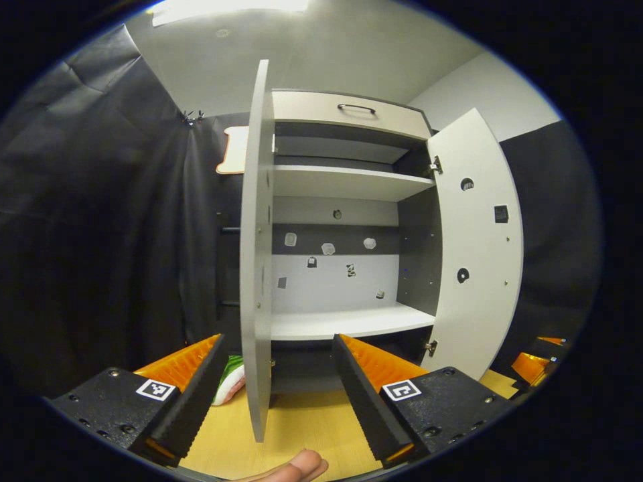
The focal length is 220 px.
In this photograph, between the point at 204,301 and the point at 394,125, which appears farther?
the point at 204,301

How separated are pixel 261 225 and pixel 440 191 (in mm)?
493

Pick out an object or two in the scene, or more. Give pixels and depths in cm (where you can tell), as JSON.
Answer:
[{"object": "light wooden bench", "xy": [295, 428]}, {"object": "tall white double-door shoe cabinet", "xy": [345, 221], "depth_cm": 76.3}]

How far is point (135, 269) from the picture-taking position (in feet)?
1.552

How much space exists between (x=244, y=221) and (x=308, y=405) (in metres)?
0.639

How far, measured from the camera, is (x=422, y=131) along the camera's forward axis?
512 mm

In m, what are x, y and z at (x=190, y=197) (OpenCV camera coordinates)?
(-0.549, -0.219, 0.771)

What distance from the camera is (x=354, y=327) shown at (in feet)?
1.693

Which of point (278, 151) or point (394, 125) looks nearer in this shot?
point (394, 125)

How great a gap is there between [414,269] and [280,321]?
1.550ft

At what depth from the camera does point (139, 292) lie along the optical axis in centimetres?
48.5

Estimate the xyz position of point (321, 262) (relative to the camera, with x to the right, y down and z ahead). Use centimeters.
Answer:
(0.2, 8.6, 74.6)

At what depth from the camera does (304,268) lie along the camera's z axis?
0.736 meters

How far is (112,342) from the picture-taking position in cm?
31.1

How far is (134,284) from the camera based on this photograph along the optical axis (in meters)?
0.461

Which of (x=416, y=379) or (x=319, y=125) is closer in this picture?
(x=416, y=379)

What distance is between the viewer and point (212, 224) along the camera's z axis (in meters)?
0.786

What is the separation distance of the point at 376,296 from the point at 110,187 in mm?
966
